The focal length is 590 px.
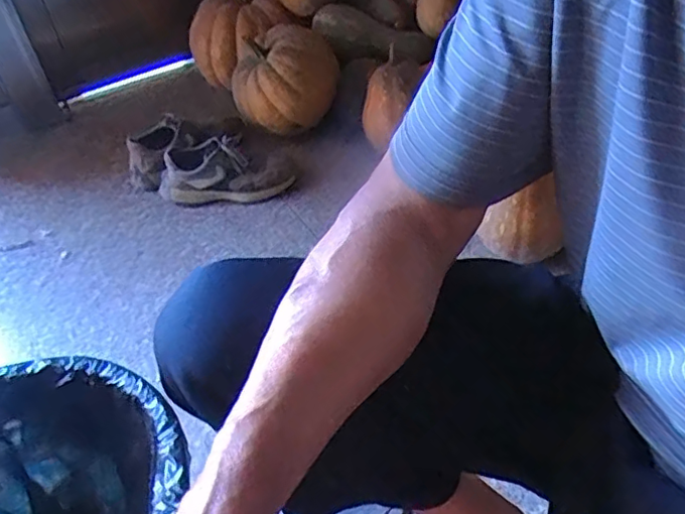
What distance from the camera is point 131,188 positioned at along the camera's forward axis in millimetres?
1184

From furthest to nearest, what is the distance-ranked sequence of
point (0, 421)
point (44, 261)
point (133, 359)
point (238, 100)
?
point (238, 100) > point (44, 261) > point (133, 359) > point (0, 421)

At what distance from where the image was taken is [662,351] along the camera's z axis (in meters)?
0.299

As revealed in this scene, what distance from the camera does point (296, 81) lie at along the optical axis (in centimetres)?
114.8

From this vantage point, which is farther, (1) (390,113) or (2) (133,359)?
(1) (390,113)

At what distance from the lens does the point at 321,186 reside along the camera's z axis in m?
1.142

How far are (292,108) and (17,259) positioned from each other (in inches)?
22.52

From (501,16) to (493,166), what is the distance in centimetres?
7.7

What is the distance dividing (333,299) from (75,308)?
784mm

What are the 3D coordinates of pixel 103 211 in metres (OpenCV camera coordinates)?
(-0.462, -0.088, 1.139)

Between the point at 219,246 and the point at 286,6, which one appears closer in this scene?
the point at 219,246

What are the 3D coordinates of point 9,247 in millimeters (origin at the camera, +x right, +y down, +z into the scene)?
(-611, -18, 1084)

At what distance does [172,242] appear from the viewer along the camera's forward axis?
106.6 cm

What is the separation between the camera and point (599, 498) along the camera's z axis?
1.411 ft

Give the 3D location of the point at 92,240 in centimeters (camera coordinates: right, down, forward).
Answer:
(-46.1, -3.1, 108.6)

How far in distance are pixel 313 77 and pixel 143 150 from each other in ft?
1.184

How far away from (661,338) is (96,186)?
3.741 feet

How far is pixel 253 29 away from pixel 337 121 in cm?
25.3

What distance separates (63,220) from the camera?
3.678 ft

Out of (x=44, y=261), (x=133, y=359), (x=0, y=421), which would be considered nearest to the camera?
(x=0, y=421)

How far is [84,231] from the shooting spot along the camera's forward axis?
110.2cm

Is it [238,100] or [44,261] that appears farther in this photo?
[238,100]

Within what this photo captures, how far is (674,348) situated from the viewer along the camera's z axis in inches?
11.47
